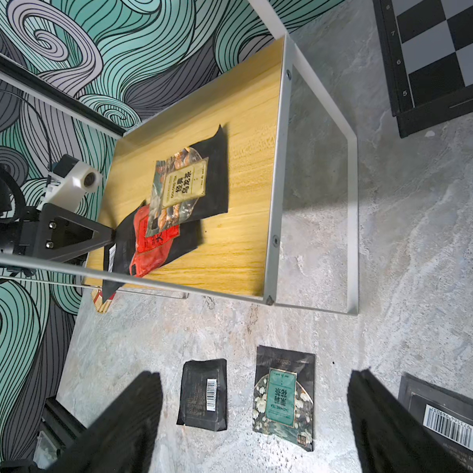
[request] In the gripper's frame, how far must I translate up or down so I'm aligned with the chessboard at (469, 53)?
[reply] 4.6 in up.
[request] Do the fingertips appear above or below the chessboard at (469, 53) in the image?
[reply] Below.
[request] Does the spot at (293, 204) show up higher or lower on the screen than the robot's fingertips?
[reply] Higher.
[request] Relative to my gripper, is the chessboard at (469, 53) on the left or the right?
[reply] Right.
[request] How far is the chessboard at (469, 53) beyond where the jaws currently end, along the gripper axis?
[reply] Roughly 8.6 in.
